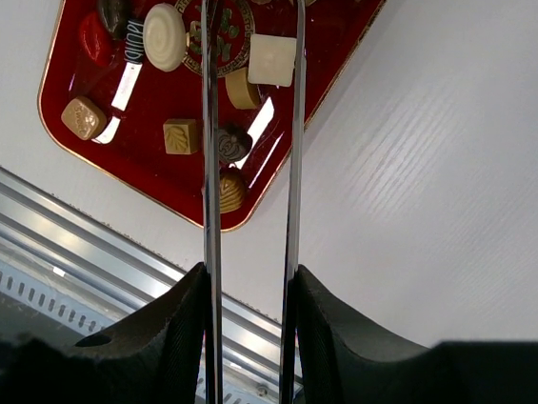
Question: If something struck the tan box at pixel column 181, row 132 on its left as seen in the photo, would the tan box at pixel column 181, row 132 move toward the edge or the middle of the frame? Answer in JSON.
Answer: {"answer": "the middle"}

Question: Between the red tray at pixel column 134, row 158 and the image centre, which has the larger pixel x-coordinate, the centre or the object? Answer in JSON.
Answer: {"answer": "the centre"}

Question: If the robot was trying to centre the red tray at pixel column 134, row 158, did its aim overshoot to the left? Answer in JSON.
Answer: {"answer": "no"}

